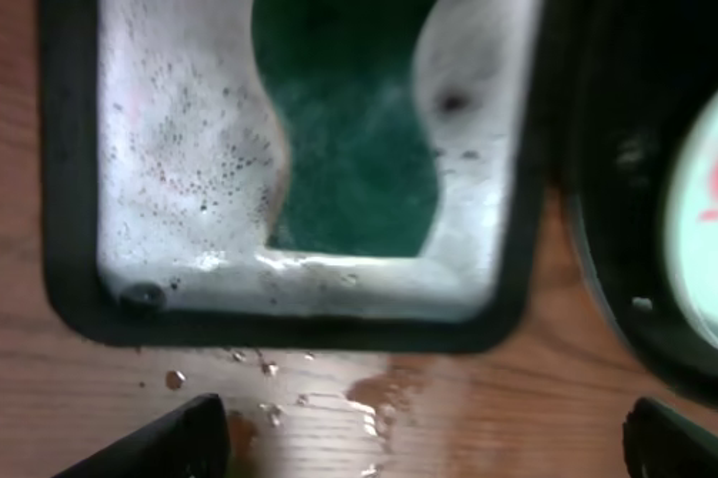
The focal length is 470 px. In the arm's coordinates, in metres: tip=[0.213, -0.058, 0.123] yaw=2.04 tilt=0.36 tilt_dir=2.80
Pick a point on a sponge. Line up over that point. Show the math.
Sponge: at (346, 143)
Where the gripper would land: (354, 273)
Offset right in the picture ≈ -0.004 m
Offset up in the picture ≈ 0.058 m
Picture right, in the arm's axes = (cos(yaw), sin(yaw)) = (cos(2.04), sin(2.04)) = (-0.452, 0.892)
Picture up, in the arm's axes = (-sin(yaw), cos(yaw)) = (-0.892, -0.452)
Move = offset right × picture right + offset up × picture up = -0.004 × (-0.452, 0.892) + 0.058 × (-0.892, -0.452) = (-0.050, -0.030) m
New position = tip + move = (0.213, -0.058) + (-0.050, -0.030) = (0.163, -0.088) m
Distance to move = √((-0.050)² + (-0.030)²) = 0.058 m
Lined up already (within 0.02 m)? 0.058 ≥ 0.02, so no
